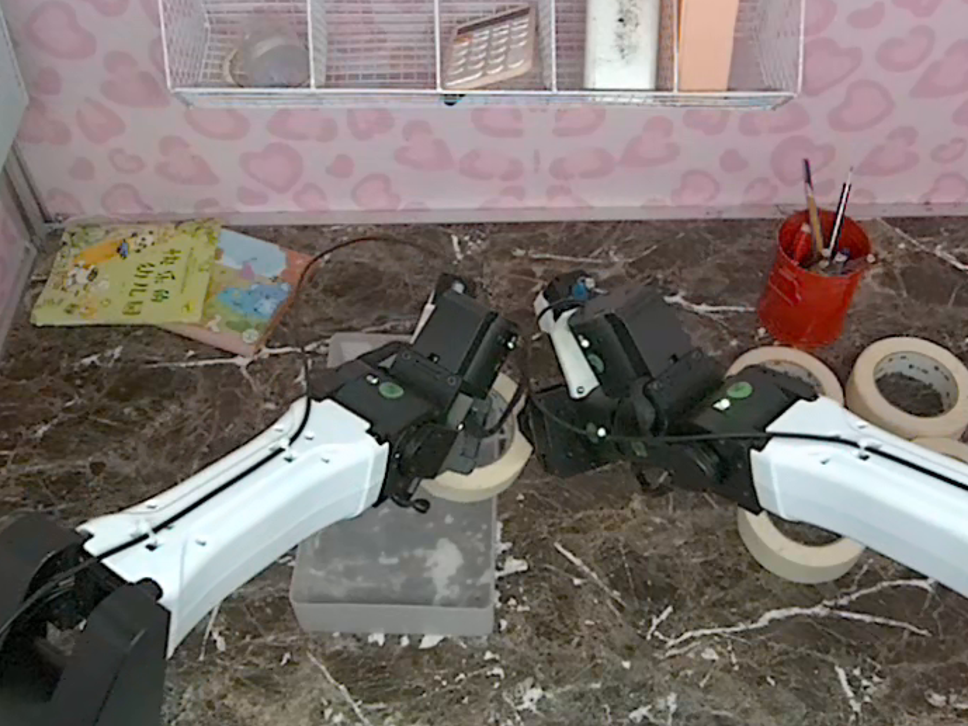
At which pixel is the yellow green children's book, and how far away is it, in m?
(165, 275), 1.180 m
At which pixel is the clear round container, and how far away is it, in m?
(269, 58), 0.944 m
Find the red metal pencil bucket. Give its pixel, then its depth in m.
(811, 277), 1.036 m
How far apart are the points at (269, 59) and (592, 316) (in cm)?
42.3
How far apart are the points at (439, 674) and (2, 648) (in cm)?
46.8
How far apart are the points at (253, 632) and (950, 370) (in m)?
0.72
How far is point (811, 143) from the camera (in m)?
1.20
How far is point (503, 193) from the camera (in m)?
1.25
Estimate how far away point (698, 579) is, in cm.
94.5
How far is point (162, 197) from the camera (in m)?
1.26
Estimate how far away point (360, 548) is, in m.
0.96
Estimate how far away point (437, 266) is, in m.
1.20
